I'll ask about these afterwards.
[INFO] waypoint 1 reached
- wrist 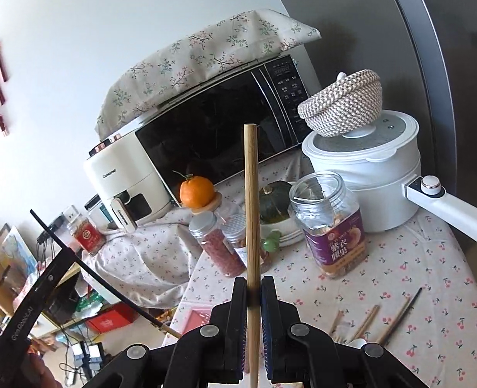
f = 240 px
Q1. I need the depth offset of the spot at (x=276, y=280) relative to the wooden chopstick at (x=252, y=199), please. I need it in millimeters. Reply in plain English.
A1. About 323 millimetres further away.

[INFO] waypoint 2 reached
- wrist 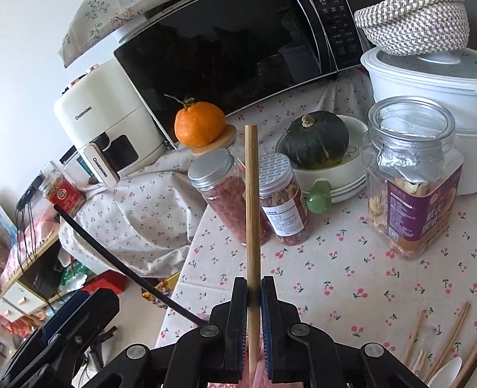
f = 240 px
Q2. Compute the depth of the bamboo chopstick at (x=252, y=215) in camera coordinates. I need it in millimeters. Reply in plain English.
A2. Roughly 112 millimetres from the viewpoint.

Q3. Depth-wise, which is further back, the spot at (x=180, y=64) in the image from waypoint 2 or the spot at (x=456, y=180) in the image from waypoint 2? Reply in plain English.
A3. The farther one is the spot at (x=180, y=64) in the image from waypoint 2.

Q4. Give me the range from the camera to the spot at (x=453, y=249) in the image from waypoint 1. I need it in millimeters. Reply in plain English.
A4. The depth is 275 millimetres.

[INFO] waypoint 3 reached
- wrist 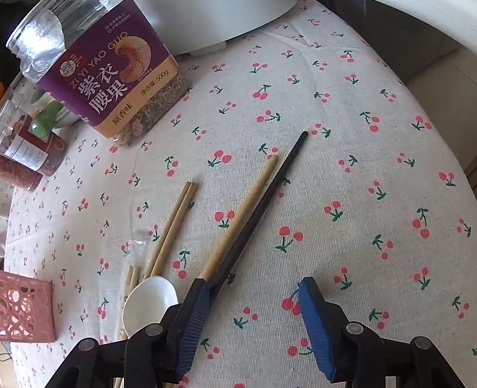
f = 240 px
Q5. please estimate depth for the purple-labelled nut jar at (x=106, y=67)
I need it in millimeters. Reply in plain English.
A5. Roughly 140 millimetres from the viewpoint.

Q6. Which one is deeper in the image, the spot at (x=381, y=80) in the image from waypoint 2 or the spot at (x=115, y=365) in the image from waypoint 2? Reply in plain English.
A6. Probably the spot at (x=381, y=80) in the image from waypoint 2.

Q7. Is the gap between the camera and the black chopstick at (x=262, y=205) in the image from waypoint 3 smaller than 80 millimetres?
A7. no

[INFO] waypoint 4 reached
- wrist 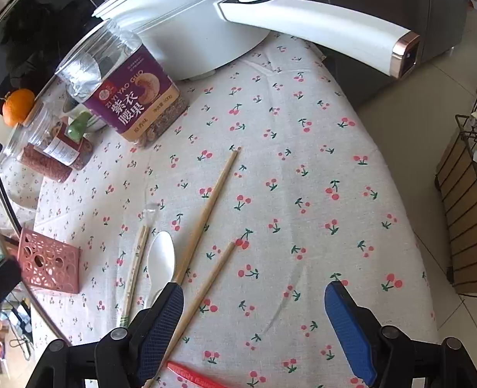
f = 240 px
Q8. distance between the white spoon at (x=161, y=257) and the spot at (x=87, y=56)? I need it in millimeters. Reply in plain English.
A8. roughly 221 millimetres

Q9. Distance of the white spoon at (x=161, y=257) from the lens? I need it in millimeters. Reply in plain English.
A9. It's 217 millimetres away.

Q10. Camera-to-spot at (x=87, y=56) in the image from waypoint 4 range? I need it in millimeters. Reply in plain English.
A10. Approximately 177 millimetres.

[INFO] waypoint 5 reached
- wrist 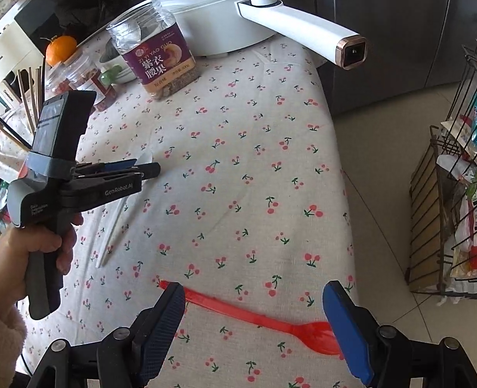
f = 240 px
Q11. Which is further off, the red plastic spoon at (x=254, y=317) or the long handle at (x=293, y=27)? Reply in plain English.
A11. It would be the long handle.

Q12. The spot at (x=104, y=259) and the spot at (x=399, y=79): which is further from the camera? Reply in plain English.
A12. The spot at (x=399, y=79) is the farther one.

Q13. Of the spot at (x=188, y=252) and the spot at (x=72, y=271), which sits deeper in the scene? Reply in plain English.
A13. The spot at (x=72, y=271), it's more distant.

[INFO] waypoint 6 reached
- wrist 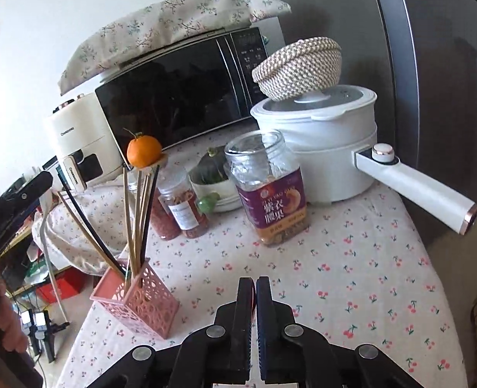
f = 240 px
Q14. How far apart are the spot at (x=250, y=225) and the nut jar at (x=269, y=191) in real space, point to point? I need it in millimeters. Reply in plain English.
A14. approx 127 millimetres

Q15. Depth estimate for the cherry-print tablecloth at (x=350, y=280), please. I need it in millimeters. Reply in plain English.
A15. Estimated at 274 millimetres.

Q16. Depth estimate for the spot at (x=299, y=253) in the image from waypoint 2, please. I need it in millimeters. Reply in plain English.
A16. Depth: 305 millimetres.

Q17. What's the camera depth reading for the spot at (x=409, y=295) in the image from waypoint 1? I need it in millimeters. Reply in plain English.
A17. Roughly 268 millimetres from the viewpoint.

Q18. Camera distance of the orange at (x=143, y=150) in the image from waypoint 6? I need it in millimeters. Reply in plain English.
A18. About 489 millimetres from the camera.

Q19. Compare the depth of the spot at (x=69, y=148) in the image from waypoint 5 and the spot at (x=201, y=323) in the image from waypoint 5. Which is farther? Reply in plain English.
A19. The more distant is the spot at (x=201, y=323) in the image from waypoint 5.

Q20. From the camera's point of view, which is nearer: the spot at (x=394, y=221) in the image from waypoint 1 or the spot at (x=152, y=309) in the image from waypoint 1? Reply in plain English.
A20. Going with the spot at (x=394, y=221) in the image from waypoint 1.

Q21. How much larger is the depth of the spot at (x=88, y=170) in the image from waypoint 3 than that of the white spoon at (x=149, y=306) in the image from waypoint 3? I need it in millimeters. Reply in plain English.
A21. Estimated 90 millimetres.

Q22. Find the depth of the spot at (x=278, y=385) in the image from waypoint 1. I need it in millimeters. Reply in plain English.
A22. The depth is 253 millimetres.

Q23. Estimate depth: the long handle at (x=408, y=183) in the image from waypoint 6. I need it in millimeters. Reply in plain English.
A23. Around 251 millimetres.

